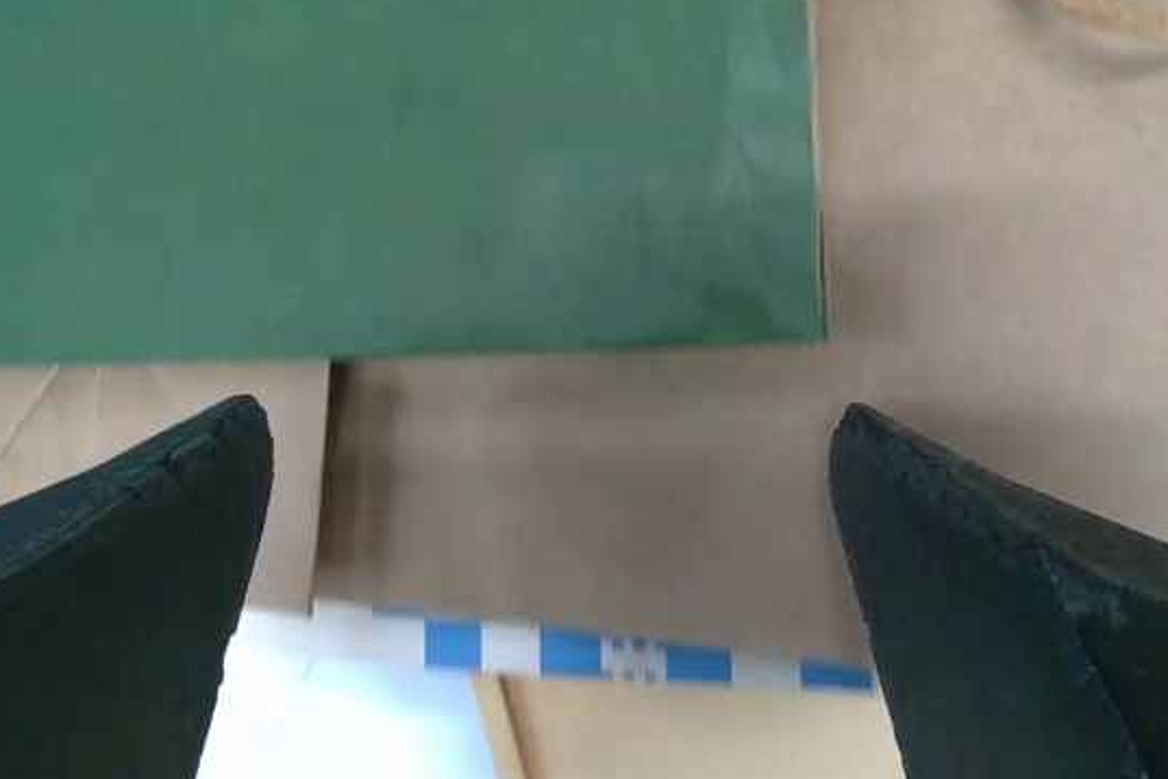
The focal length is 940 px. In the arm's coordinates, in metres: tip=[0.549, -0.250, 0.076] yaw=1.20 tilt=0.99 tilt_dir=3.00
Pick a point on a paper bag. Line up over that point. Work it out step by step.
Paper bag: pixel (1166, 244)
Where the gripper would land: (572, 416)
Error right in the image ≈ 0.087 m
Error up in the image ≈ 0.024 m
Image right, in the arm's axes = (cos(yaw), sin(yaw)) = (cos(1.20), sin(1.20)) = (0.362, 0.932)
Image up, in the arm's axes = (-sin(yaw), cos(yaw)) = (-0.932, 0.362)
Move = error right × image right + error up × image up = 0.087 × (0.362, 0.932) + 0.024 × (-0.932, 0.362) = (0.009, 0.090) m
New position = tip + move = (0.549, -0.250) + (0.009, 0.090) = (0.558, -0.160) m
Distance to move = √(0.009² + 0.090²) = 0.090 m
Lined up before the move (within 0.02 m)? 0.090 ≥ 0.02, so no
